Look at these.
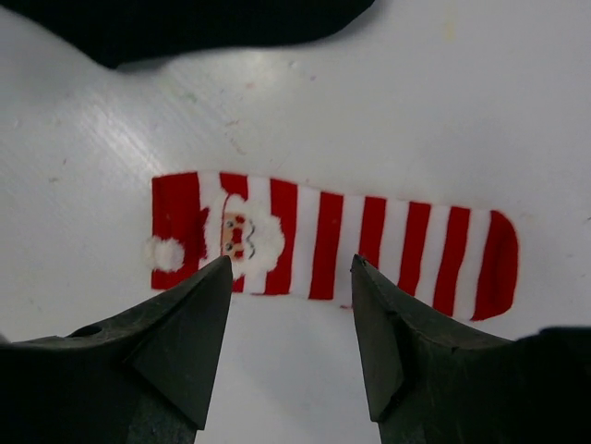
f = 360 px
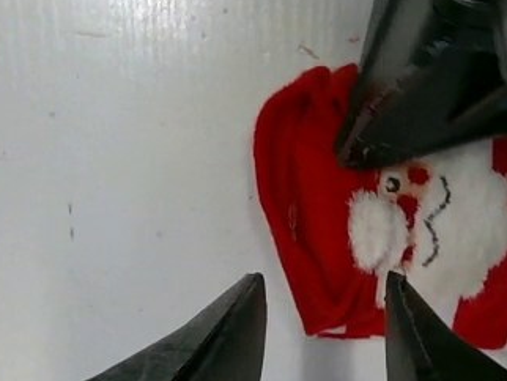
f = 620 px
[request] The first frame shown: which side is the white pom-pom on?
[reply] left
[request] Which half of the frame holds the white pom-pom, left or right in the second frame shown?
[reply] right
